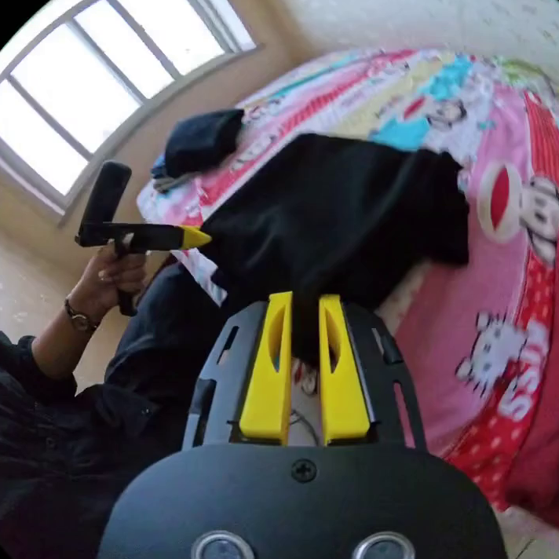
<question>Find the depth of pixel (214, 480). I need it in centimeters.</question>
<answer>Approximately 3.8 cm.</answer>
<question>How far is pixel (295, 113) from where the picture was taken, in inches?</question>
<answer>Approximately 27.4 in.</answer>
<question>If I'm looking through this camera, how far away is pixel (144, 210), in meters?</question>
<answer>Approximately 0.889 m.</answer>
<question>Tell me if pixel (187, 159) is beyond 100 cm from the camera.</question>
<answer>No.</answer>
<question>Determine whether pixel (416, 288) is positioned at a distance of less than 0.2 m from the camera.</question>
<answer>No.</answer>
